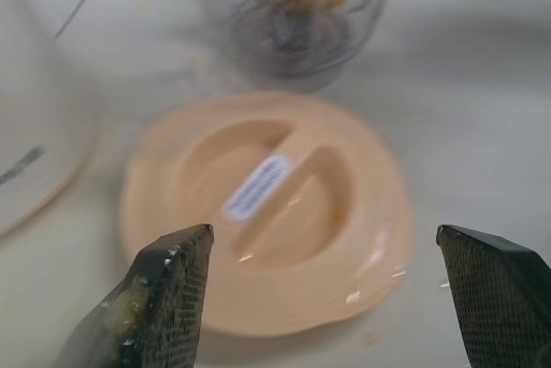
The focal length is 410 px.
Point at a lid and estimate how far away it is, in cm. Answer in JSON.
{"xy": [298, 188], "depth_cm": 18.7}
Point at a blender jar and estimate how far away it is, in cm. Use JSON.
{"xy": [293, 17], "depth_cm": 24.6}
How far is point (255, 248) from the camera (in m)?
0.17
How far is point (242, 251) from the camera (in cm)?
16.8
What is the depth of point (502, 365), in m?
0.07
